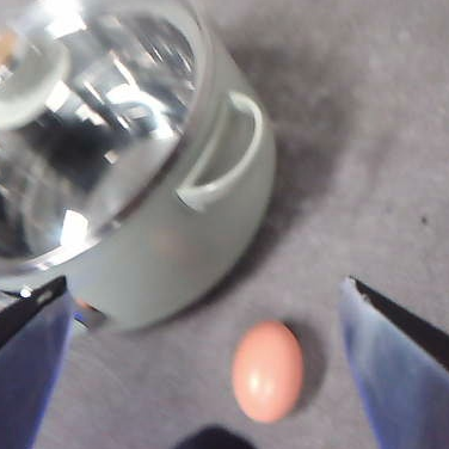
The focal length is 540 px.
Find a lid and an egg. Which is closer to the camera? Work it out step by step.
Lid: at (103, 79), depth: about 44.5 cm
Egg: at (266, 369), depth: about 31.8 cm
Comparison: 31.8 < 44.5
Answer: egg
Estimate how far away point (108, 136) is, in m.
0.484
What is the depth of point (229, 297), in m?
0.393
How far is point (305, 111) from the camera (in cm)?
44.2
